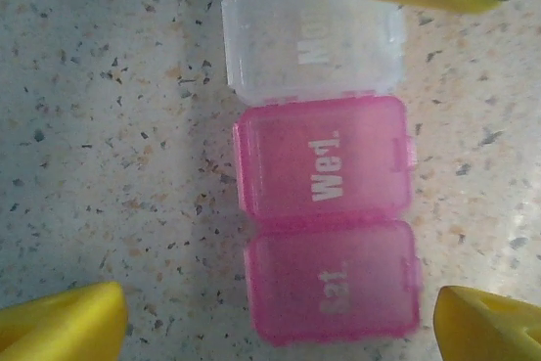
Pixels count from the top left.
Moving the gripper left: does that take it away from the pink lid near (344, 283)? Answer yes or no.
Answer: Yes.
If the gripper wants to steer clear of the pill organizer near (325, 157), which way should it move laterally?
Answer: Left.
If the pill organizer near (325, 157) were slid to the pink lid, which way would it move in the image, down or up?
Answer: Down.
